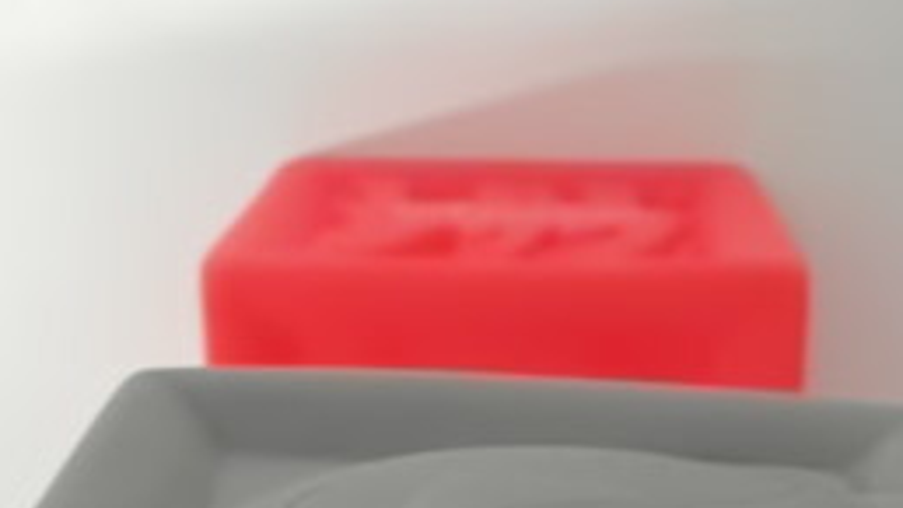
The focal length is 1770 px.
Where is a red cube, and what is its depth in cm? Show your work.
Position in the image: (519, 268)
Edge pixels: (212, 252), (806, 278)
Size in the image = sqrt((806 - 212)**2 + (278 - 252)**2) = 595 px
Physical size ~ 5.2 cm
Depth = focal length * physical size / size in the image = 1770 * 5.2 / 595 = 15.5 cm
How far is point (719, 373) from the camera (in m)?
0.155
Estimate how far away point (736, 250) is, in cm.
16.1
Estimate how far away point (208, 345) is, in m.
0.156
